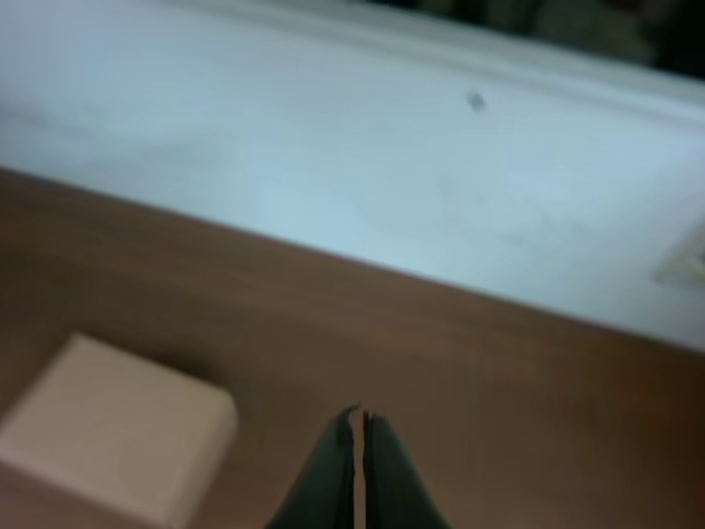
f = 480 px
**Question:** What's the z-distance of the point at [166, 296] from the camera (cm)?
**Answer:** 72.9 cm

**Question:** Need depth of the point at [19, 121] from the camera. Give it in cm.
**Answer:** 77.1 cm

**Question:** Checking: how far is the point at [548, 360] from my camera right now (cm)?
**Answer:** 74.2 cm

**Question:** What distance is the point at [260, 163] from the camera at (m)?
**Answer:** 0.726 m

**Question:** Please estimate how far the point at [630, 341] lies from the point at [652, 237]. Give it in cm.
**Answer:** 21.4 cm

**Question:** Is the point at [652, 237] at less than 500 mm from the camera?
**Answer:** no

